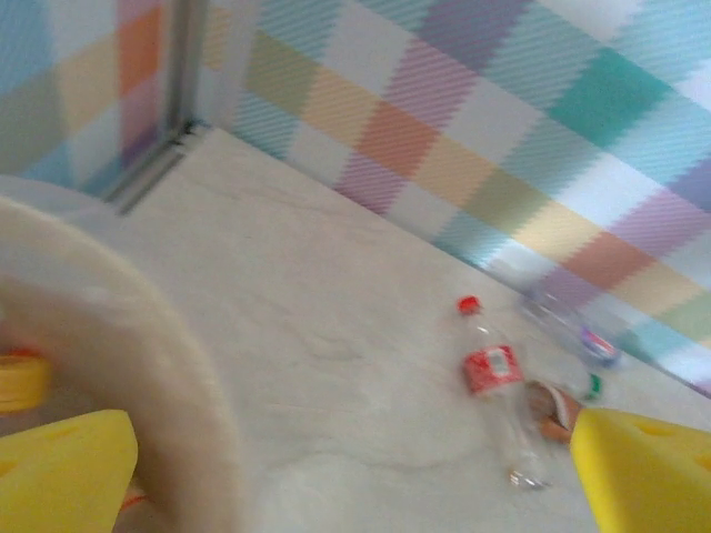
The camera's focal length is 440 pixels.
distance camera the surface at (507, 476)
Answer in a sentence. The surface at (507, 476) appears at a camera distance of 51.9 centimeters.
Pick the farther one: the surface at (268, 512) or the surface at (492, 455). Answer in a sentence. Seen from the camera, of the surface at (268, 512) and the surface at (492, 455) the further one is the surface at (492, 455).
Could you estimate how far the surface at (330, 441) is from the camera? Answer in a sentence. Looking through the camera, the surface at (330, 441) is about 46.3 centimeters away.
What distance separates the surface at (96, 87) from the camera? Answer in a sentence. The z-distance from the camera to the surface at (96, 87) is 45.7 centimeters.
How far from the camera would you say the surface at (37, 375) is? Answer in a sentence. The camera sees the surface at (37, 375) at a depth of 18.7 centimeters.
